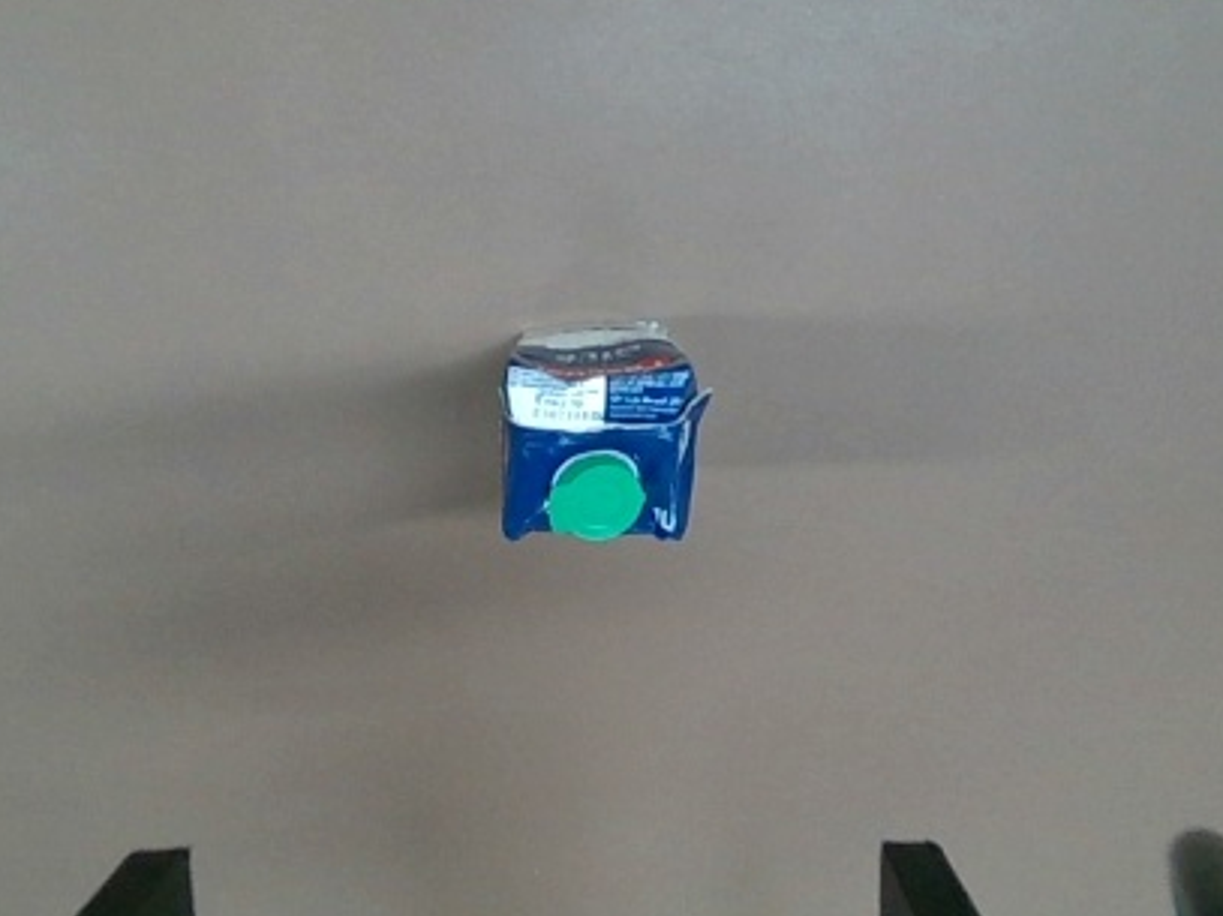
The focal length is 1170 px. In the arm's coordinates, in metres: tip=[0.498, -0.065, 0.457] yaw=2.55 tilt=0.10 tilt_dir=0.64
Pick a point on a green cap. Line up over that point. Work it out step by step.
Green cap: at (596, 497)
Going straight down, the gripper lands at: (601, 455)
Offset right in the image ≈ -0.002 m
Offset up in the image ≈ -0.016 m
Image right, in the arm's axes = (cos(yaw), sin(yaw)) = (cos(2.55), sin(2.55)) = (-0.830, 0.558)
Image up, in the arm's axes = (-sin(yaw), cos(yaw)) = (-0.558, -0.830)
Move = offset right × image right + offset up × image up = -0.002 × (-0.830, 0.558) + (-0.016) × (-0.558, -0.830) = (0.011, 0.012) m
Goal = tip + move = (0.498, -0.065) + (0.011, 0.012) = (0.509, -0.053) m
Distance to move = √(0.011² + 0.012²) = 0.016 m
Lined up before the move (within 0.02 m)? 0.016 < 0.02, so yes
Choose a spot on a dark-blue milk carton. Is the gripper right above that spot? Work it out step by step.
Dark-blue milk carton: at (602, 403)
Going straight down, the gripper lands at: (601, 455)
Offset right in the image ≈ 0.001 m
Offset up in the image ≈ 0.018 m
Image right, in the arm's axes = (cos(yaw), sin(yaw)) = (cos(2.55), sin(2.55)) = (-0.830, 0.558)
Image up, in the arm's axes = (-sin(yaw), cos(yaw)) = (-0.558, -0.830)
Move = offset right × image right + offset up × image up = 0.001 × (-0.830, 0.558) + 0.018 × (-0.558, -0.830) = (-0.011, -0.014) m
Goal = tip + move = (0.498, -0.065) + (-0.011, -0.014) = (0.487, -0.079) m
Distance to move = √((-0.011)² + (-0.014)²) = 0.018 m
Lined up (within 0.02 m)? 0.018 < 0.02, so yes
